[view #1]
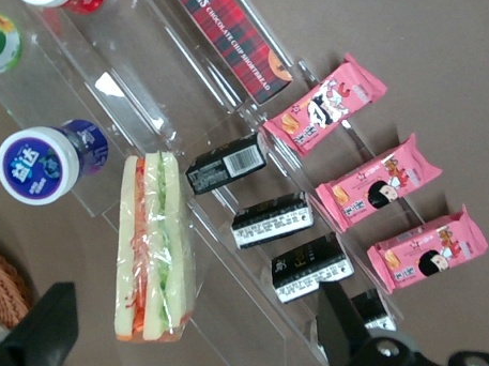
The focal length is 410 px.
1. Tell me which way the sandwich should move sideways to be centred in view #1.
right
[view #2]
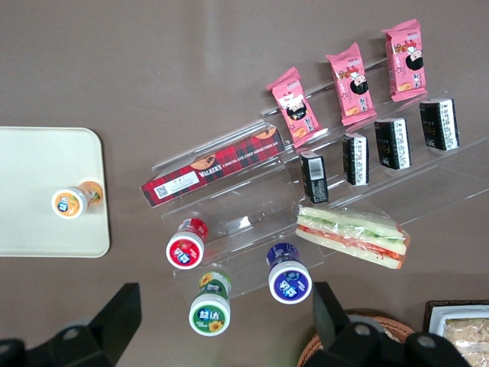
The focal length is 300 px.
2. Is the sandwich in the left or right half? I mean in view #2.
right
